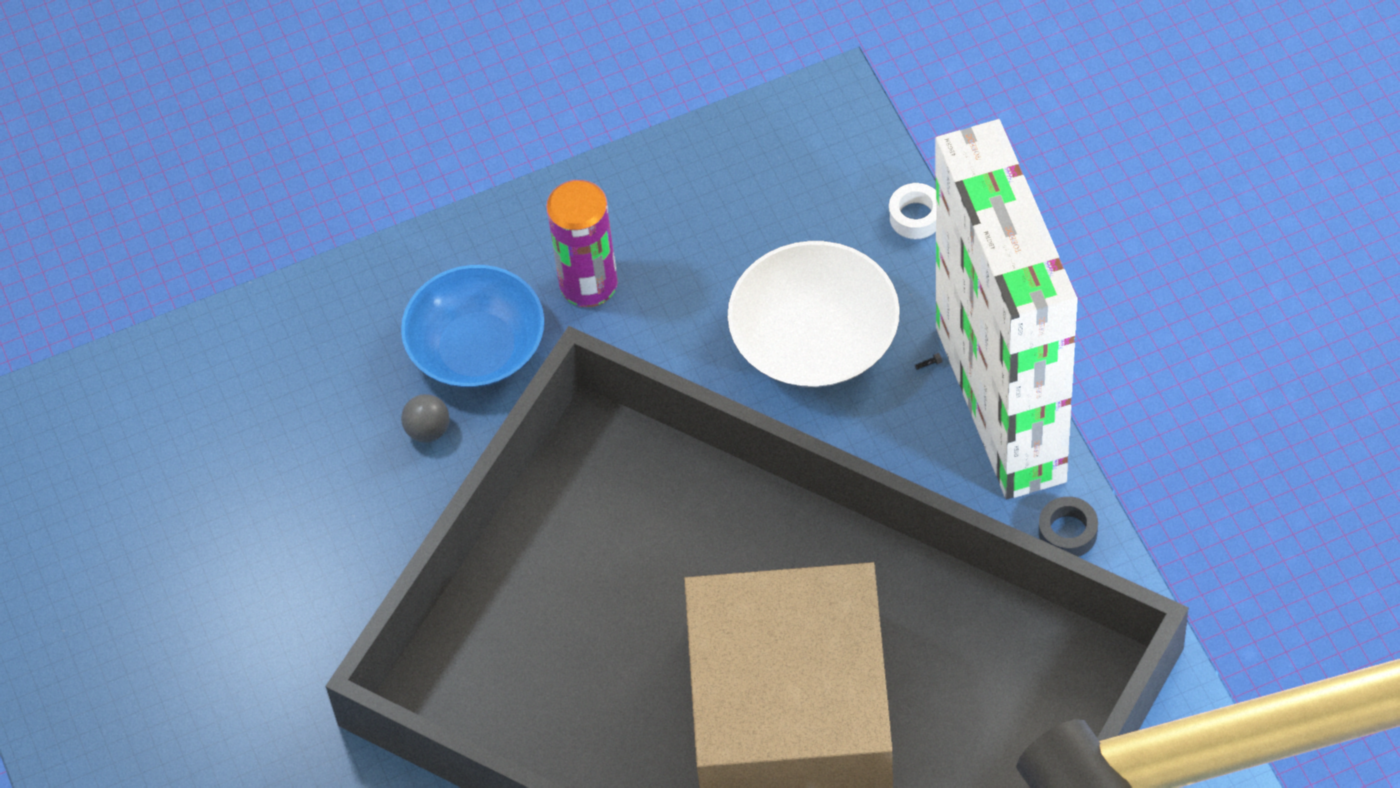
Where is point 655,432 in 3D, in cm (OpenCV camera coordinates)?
(-3.9, 3.4, 329.1)

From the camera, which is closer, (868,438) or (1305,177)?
(868,438)

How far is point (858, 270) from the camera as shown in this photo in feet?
10.958

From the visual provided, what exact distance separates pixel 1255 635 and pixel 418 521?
1.234m

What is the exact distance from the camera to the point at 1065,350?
10.023 feet

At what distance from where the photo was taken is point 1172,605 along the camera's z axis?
3093mm

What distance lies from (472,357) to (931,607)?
482 millimetres

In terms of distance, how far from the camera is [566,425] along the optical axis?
3.300m

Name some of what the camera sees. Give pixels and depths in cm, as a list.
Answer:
- ball (425, 418): 326.9 cm

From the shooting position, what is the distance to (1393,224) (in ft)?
14.437

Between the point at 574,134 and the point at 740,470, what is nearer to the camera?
the point at 740,470

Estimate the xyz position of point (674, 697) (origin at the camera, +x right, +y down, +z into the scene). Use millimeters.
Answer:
(-22, 257, 3155)

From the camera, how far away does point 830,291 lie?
335.3 centimetres

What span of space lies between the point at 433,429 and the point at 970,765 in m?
0.563

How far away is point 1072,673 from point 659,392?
0.436 meters

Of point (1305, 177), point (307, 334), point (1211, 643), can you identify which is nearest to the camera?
point (307, 334)

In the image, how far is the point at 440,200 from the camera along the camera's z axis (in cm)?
449.5

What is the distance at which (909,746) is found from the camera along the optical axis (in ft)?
10.231
